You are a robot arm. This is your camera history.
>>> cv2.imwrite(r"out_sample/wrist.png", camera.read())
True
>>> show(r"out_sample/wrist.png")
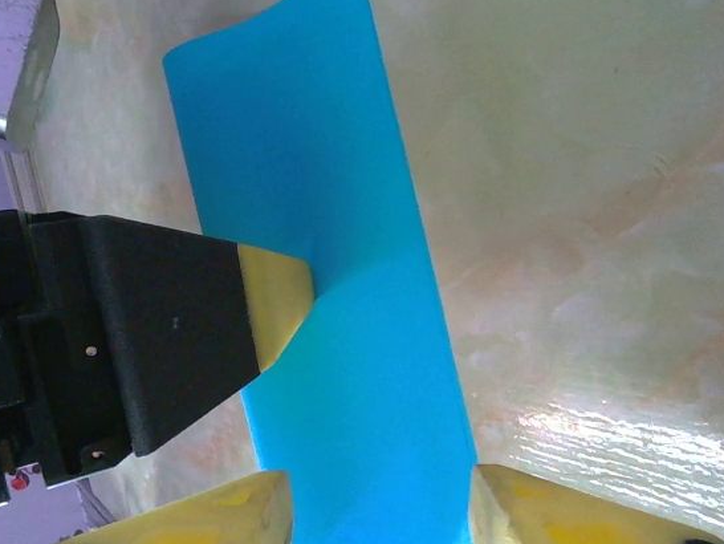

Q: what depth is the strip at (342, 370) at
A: 16.7 cm
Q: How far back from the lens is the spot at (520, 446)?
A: 13.0 cm
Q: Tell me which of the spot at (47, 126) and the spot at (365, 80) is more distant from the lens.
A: the spot at (47, 126)
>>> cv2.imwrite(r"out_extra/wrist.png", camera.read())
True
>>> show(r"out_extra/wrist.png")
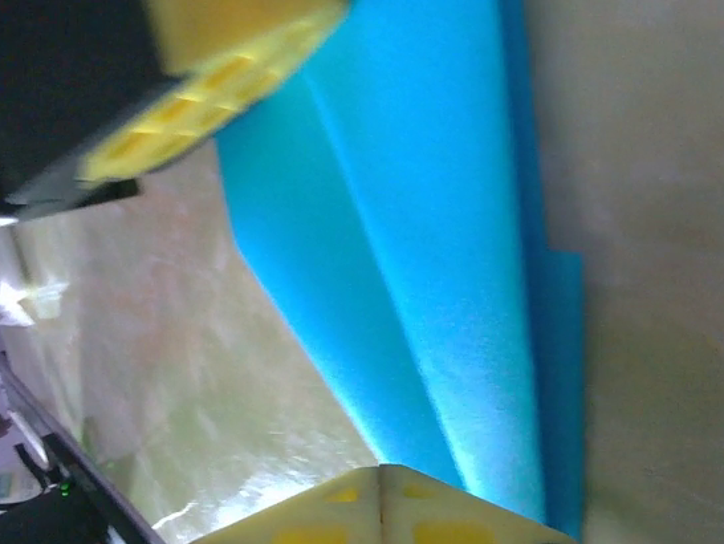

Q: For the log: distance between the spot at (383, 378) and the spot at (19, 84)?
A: 8.8 cm
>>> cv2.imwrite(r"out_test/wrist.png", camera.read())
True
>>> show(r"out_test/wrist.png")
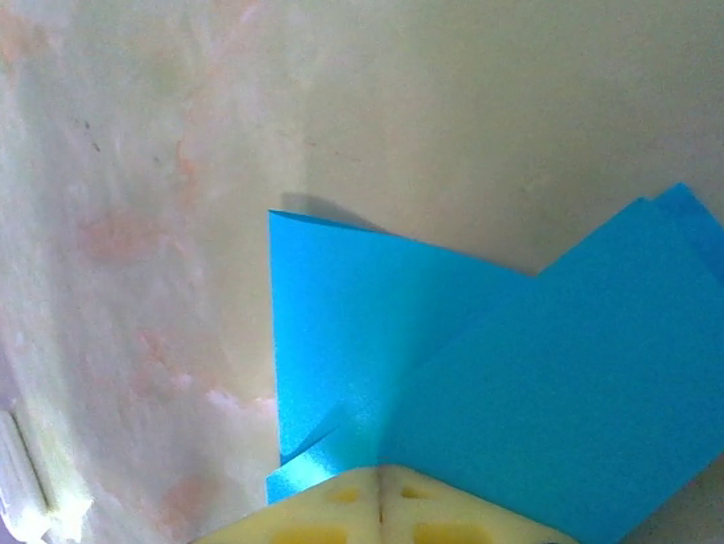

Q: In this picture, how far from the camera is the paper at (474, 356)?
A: 7.1 cm
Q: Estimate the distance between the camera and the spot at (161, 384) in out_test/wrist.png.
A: 16.1 cm
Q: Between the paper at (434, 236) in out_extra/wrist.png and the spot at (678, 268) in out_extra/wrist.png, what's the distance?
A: 4.2 cm
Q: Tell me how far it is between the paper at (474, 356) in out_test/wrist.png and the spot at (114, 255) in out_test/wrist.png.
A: 13.0 cm
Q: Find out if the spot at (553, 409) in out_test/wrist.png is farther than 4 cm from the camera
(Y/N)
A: Y
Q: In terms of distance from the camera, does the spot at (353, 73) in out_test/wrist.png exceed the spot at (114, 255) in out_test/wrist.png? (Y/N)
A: N
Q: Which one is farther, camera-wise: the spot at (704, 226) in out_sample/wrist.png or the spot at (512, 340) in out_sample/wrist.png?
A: the spot at (512, 340) in out_sample/wrist.png
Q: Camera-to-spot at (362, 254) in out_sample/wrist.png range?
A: 15.6 cm
